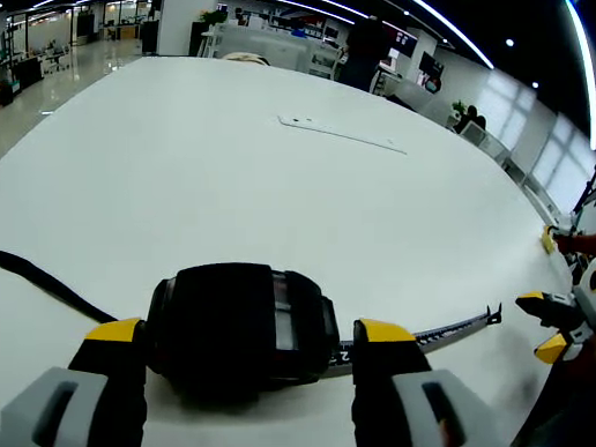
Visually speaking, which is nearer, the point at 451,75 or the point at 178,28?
the point at 178,28

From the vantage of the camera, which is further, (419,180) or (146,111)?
(419,180)

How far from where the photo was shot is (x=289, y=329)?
3.00 inches

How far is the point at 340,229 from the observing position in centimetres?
24.6

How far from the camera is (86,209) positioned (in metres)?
0.159

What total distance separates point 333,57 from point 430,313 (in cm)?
324.6

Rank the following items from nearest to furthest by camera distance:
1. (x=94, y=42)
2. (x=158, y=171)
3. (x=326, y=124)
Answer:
(x=158, y=171)
(x=326, y=124)
(x=94, y=42)

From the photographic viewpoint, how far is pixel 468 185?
534 mm

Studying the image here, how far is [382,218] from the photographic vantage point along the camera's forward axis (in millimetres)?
284

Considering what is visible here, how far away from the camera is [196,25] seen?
3.111 meters

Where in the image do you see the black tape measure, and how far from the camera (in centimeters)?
[238, 325], 7.0 centimeters

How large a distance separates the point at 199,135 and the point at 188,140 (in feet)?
0.068

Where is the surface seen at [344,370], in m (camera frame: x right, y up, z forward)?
(0.036, -0.102, 0.147)

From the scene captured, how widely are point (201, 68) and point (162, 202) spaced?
0.602 meters

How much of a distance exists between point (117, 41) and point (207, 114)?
5.923 m

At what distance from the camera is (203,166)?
9.85 inches

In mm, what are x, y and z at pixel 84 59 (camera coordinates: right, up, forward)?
(-3714, 2989, 2314)

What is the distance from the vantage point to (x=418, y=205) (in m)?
0.343
